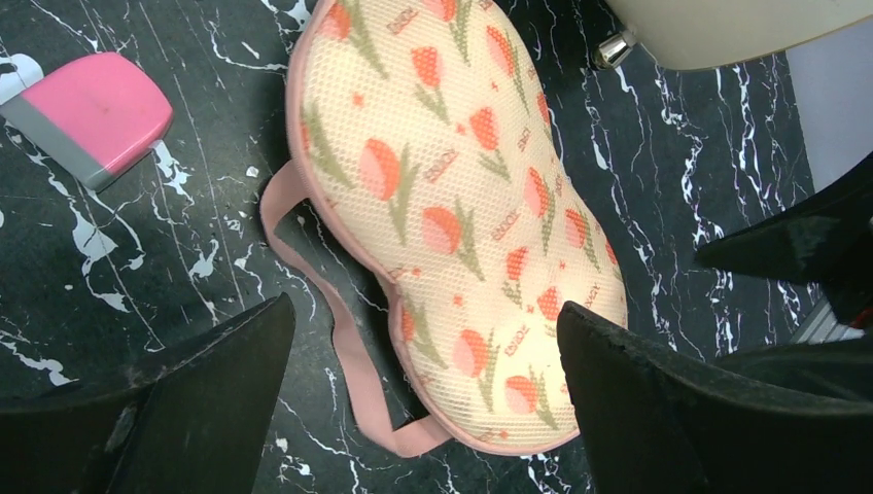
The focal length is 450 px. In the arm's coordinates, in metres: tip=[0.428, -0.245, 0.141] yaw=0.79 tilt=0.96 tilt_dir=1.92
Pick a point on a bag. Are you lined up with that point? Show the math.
Bag: pixel (425, 170)
Spot straight below the gripper: (315, 277)
Gap right in the image ≈ 0.041 m
Gap up in the image ≈ 0.057 m
Image right, in the arm's axes = (cos(yaw), sin(yaw)) = (cos(0.79), sin(0.79)) = (0.704, 0.710)
Image up, in the arm's axes = (-sin(yaw), cos(yaw)) = (-0.710, 0.704)
Move = gap right · image right + gap up · image up = 0.041 · (0.704, 0.710) + 0.057 · (-0.710, 0.704) = (-0.012, 0.069) m
New position = tip + move = (0.428, -0.245) + (-0.012, 0.069) = (0.416, -0.176) m
Distance to move = √((-0.012)² + 0.069²) = 0.070 m
Lined up (within 0.02 m)? 0.070 ≥ 0.02, so no
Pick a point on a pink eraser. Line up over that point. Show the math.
Pink eraser: pixel (92, 113)
Spot straight below the gripper: (315, 277)
Gap right in the image ≈ -0.100 m
Gap up in the image ≈ 0.075 m
Image right, in the arm's axes = (cos(yaw), sin(yaw)) = (cos(0.79), sin(0.79)) = (0.704, 0.710)
Image up, in the arm's axes = (-sin(yaw), cos(yaw)) = (-0.710, 0.704)
Move = gap right · image right + gap up · image up = -0.100 · (0.704, 0.710) + 0.075 · (-0.710, 0.704) = (-0.124, -0.018) m
New position = tip + move = (0.428, -0.245) + (-0.124, -0.018) = (0.304, -0.263) m
Distance to move = √((-0.124)² + (-0.018)²) = 0.125 m
Already lined up (within 0.02 m)? 0.125 ≥ 0.02, so no
